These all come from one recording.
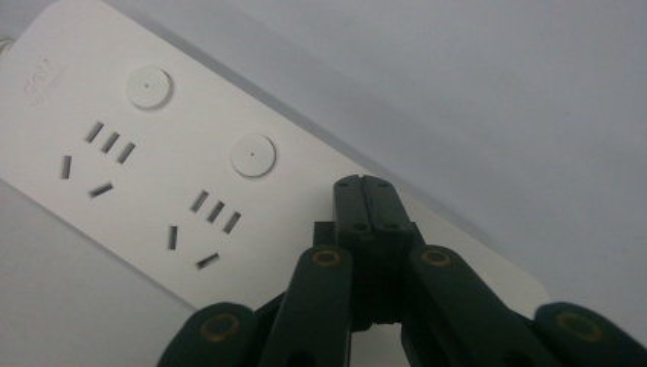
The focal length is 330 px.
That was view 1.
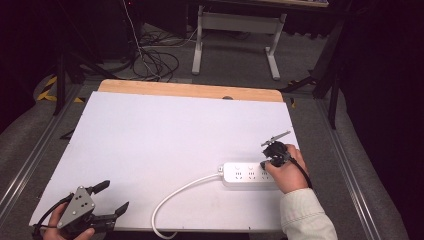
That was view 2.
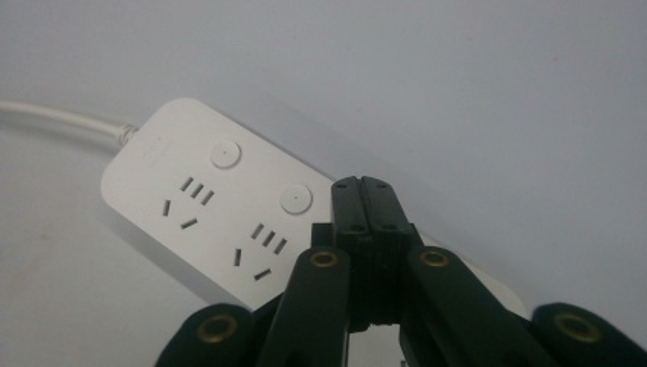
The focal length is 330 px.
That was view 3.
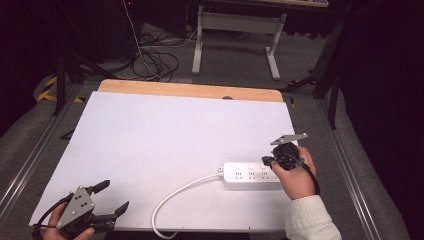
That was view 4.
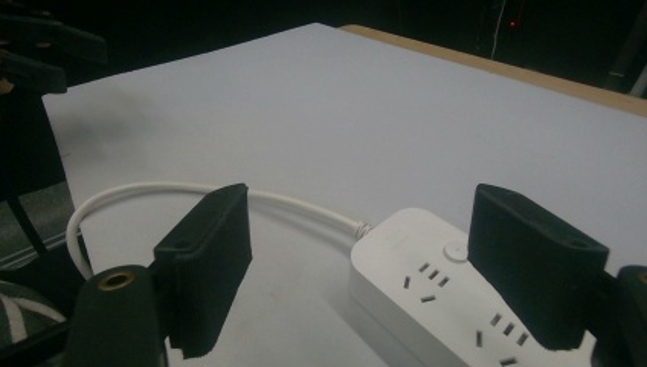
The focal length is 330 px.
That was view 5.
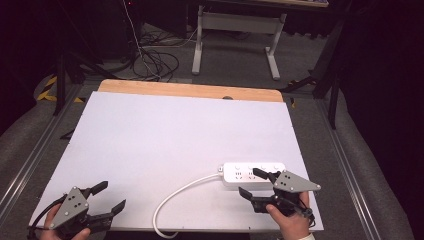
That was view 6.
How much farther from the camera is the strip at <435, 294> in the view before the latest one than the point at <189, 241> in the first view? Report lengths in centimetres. 6.5 centimeters
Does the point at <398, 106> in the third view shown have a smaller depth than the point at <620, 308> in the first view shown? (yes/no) no
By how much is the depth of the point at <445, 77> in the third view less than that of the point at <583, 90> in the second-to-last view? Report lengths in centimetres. 21.8 centimeters
